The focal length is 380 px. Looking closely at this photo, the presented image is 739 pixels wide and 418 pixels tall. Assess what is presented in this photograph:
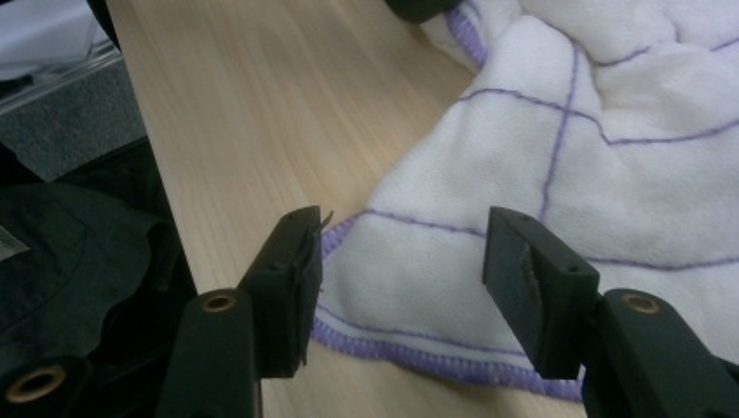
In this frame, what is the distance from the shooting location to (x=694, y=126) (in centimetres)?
12.5

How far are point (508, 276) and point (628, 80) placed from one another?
0.100 metres

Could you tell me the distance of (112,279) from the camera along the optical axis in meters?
0.217

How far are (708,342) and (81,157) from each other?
122.3 cm

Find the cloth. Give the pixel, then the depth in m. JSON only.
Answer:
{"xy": [523, 157], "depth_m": 0.121}

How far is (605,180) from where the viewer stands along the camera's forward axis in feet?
0.405

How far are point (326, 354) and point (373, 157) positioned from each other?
7.1cm

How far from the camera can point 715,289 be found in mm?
115

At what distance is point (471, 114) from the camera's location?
12.5cm

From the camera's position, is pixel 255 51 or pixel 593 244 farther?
pixel 255 51

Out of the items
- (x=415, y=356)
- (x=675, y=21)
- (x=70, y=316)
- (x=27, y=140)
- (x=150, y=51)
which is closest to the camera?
(x=415, y=356)

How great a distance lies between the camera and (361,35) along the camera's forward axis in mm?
167

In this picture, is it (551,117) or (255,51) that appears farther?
(255,51)

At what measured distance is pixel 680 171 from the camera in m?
0.123

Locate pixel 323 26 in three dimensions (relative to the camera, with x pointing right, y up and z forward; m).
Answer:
(-0.021, 0.083, 0.171)

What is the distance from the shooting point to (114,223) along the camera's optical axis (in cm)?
22.8

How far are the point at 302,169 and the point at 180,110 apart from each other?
0.209 ft

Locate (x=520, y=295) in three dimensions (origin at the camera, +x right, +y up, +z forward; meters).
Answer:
(0.032, -0.018, 0.079)
